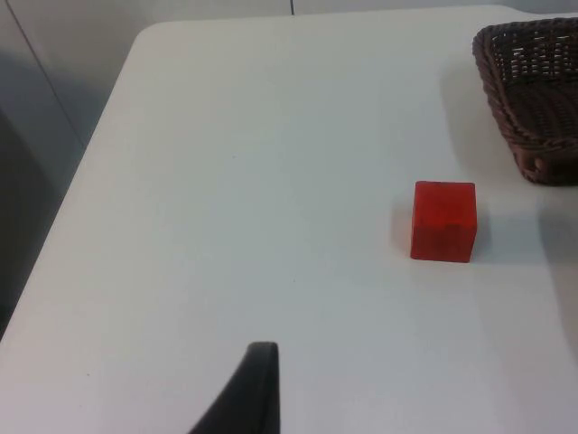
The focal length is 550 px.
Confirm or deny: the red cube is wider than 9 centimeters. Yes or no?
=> No.
